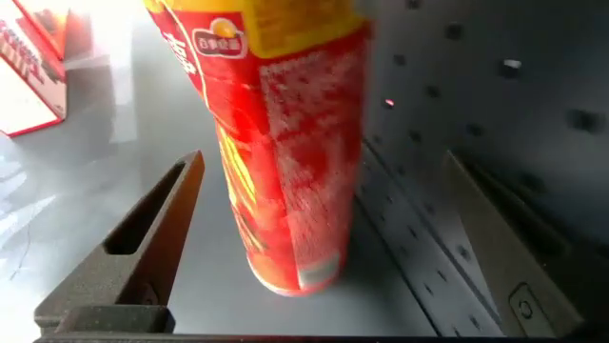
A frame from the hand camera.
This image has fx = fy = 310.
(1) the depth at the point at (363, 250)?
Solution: Close to 223 millimeters.
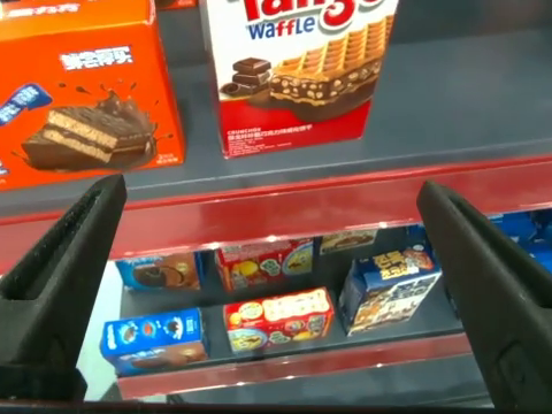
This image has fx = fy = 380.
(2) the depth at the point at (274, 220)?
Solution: Close to 249 millimeters.
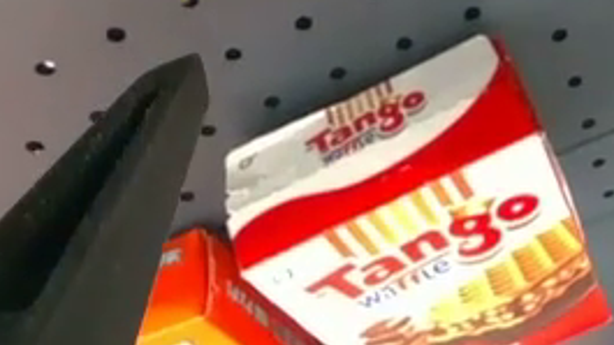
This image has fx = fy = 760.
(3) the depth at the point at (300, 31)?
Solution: Close to 241 millimeters.
